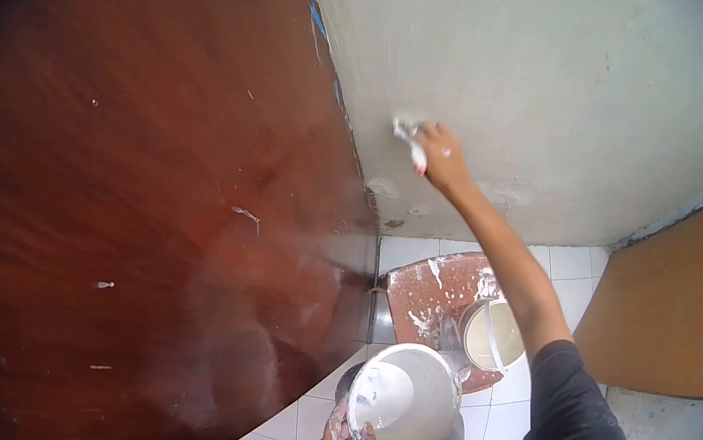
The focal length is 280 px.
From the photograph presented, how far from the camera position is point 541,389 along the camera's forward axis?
18.9 centimetres

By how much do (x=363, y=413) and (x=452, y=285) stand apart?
502 mm

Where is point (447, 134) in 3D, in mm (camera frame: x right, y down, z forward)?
(166, -149, 442)

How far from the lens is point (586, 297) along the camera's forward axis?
3.276 ft

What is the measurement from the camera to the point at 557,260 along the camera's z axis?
1116mm

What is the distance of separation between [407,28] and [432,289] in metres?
0.696

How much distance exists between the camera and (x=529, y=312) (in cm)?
29.5

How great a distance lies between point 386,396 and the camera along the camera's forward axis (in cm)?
42.2

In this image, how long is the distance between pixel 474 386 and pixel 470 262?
389 mm

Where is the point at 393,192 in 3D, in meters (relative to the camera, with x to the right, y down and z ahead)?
(0.131, -0.086, 0.845)

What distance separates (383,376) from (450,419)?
0.154 m

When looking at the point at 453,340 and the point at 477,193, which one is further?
the point at 453,340

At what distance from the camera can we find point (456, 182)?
427 millimetres

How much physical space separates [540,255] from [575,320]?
41.6 centimetres

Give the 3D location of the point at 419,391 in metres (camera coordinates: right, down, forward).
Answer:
(0.120, 0.304, 0.410)

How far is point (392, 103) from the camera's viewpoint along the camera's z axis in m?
0.463

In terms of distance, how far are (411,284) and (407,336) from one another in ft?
0.529

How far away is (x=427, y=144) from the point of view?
0.440m

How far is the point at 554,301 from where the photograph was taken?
0.915ft
